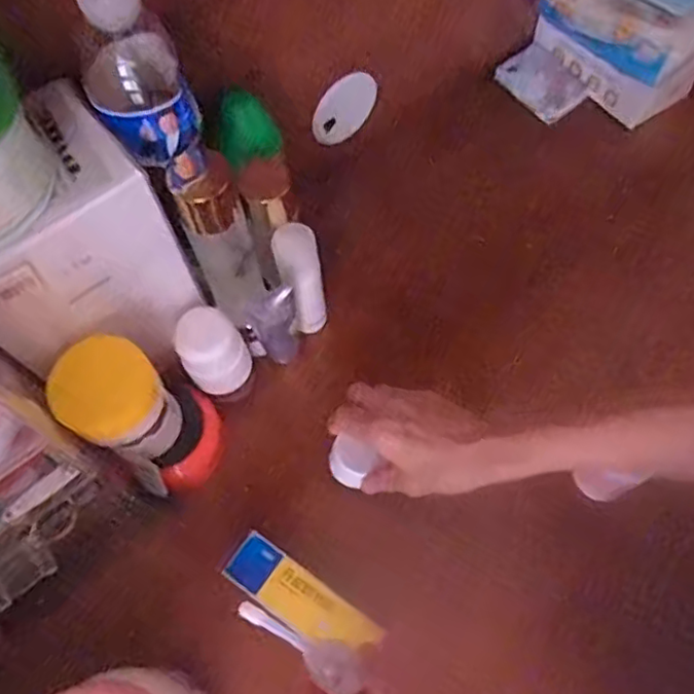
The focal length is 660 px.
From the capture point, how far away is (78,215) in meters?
0.384

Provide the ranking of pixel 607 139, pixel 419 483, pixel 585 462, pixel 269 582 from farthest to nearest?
pixel 607 139 > pixel 269 582 > pixel 419 483 > pixel 585 462

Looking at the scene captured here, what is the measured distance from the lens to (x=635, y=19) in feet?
1.974

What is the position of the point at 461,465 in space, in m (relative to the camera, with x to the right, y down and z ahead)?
(0.076, 0.079, 0.438)

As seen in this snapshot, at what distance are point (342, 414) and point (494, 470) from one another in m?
0.124

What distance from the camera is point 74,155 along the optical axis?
390 millimetres

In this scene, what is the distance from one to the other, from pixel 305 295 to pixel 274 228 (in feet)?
0.208

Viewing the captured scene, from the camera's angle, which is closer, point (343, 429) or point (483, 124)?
point (343, 429)

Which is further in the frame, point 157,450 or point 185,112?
point 157,450

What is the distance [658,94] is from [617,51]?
3.29 inches

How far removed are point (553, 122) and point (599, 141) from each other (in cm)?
5.4

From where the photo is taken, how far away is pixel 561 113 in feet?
2.365

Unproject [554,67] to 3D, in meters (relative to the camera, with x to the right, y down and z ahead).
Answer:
(0.227, -0.305, 0.717)

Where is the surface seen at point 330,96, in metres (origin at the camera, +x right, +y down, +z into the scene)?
(-0.015, -0.233, 0.612)

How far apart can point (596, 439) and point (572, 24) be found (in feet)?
1.457

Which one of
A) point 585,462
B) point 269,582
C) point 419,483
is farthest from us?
point 269,582

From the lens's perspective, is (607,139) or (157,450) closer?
(157,450)

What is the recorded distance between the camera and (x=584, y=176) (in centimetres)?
71.6

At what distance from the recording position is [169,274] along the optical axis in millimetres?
478

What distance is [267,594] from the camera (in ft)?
1.660

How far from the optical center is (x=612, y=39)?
0.621 meters

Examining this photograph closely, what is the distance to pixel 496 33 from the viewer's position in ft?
2.366
